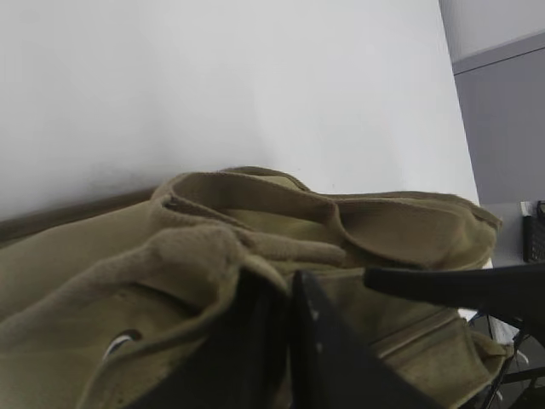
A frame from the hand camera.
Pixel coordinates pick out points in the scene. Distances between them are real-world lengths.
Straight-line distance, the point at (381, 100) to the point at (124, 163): 13.0 inches.
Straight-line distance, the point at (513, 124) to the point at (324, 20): 24.3 inches.
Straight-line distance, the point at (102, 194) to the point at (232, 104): 5.3 inches.
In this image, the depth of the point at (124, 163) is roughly 11.5 inches.
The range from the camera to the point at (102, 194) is 11.0 inches.
